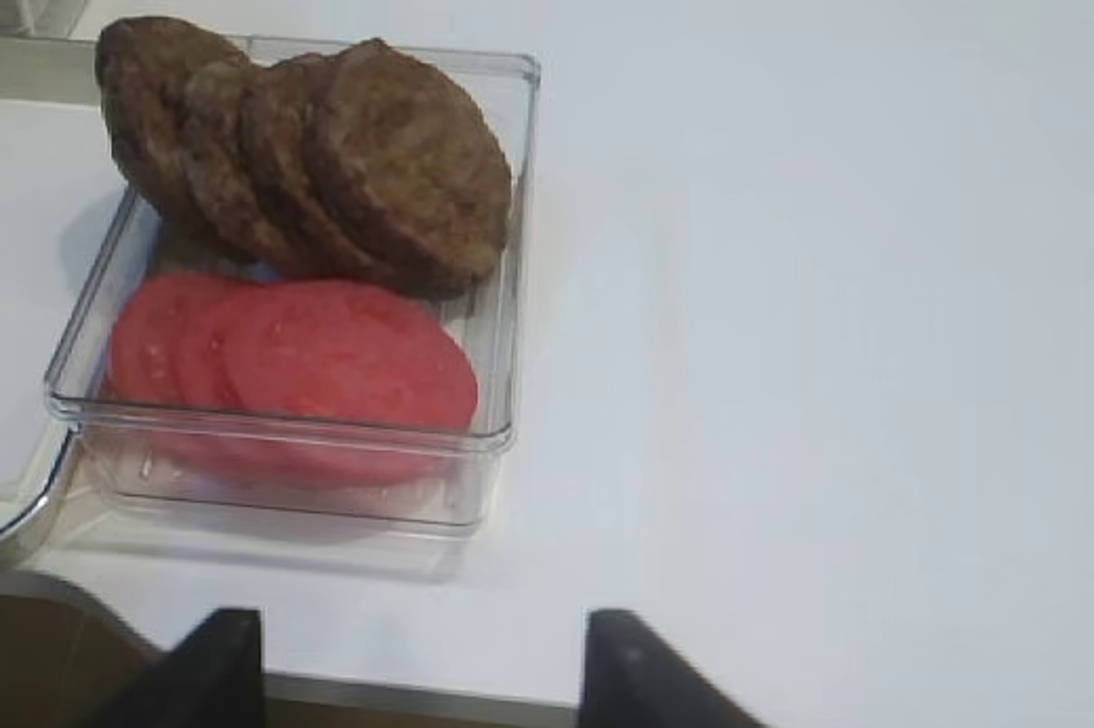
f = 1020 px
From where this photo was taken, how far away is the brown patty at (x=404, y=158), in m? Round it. The range from the camera to the brown patty at (x=404, y=158) is 0.35 m.
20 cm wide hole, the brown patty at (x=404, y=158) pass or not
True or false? true
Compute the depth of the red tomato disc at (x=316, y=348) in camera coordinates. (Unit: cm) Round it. Relative to the camera, the red tomato disc at (x=316, y=348) sits at a depth of 32 cm.
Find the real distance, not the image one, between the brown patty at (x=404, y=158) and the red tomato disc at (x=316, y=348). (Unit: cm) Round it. A string stretched from the brown patty at (x=404, y=158) to the red tomato disc at (x=316, y=348) would measure 8 cm.
